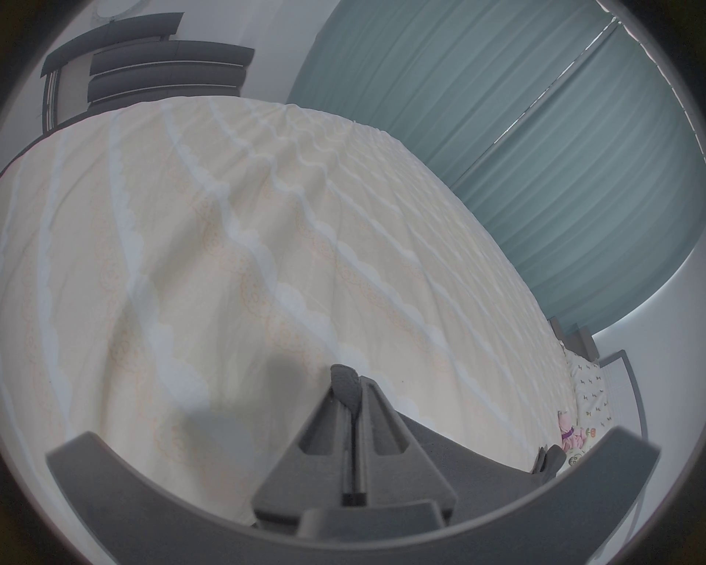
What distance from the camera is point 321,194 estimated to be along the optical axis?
0.21 m

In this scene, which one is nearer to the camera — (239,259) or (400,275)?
(239,259)

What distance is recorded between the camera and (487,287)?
0.35 metres

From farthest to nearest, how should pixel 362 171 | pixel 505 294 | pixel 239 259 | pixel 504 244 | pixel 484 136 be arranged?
pixel 504 244 > pixel 484 136 > pixel 505 294 > pixel 362 171 > pixel 239 259

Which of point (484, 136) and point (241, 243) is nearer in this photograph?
point (241, 243)

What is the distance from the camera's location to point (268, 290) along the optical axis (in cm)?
11.6

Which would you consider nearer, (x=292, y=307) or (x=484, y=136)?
(x=292, y=307)

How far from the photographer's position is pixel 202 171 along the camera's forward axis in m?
0.14

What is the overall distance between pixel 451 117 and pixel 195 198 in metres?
1.42

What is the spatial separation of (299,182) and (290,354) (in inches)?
7.08

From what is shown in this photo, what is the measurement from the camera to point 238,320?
96mm

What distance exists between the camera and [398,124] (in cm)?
105.9

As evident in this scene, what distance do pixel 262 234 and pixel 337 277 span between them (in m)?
0.07

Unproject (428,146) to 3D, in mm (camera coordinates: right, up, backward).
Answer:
(498, 891, -1040)

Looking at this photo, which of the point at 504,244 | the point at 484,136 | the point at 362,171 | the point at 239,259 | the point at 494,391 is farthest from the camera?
the point at 504,244

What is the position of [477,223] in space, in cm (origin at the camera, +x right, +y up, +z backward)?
(56.4, 26.9, -74.9)

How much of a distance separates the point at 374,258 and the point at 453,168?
4.144 ft

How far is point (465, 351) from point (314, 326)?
0.589 ft

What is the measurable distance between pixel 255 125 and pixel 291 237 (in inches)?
9.49

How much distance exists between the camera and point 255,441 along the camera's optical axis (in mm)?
69

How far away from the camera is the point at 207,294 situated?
0.09m

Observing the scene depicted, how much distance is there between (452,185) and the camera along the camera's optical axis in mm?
1085

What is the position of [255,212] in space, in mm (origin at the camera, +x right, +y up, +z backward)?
(-80, 57, -142)
